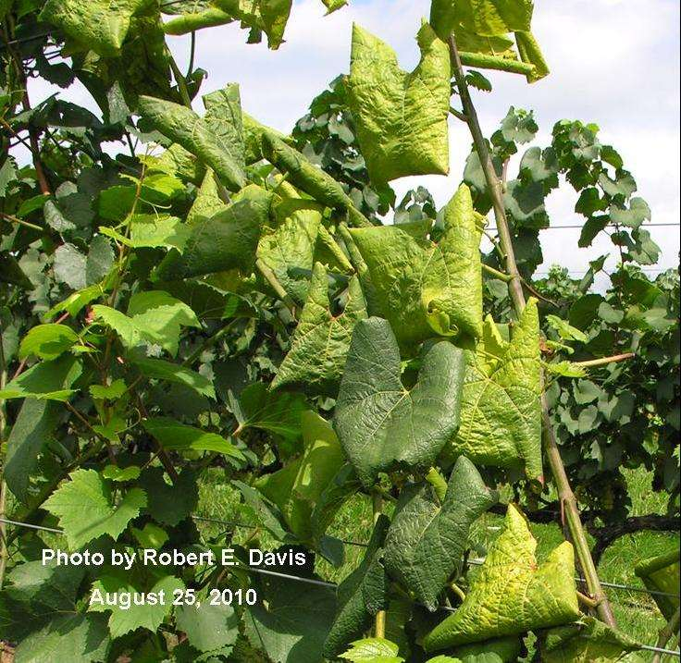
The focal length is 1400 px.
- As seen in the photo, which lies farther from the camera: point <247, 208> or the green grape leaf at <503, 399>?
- Point <247, 208>
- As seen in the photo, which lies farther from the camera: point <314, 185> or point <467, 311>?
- Point <314, 185>
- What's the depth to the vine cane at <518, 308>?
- Approximately 1.23 meters
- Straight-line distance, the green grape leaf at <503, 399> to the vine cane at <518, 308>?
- Approximately 0.13 meters
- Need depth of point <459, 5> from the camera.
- Approximately 1.20 meters
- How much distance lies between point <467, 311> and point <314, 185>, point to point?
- Approximately 0.28 meters
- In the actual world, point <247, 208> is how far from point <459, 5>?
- Approximately 0.27 meters
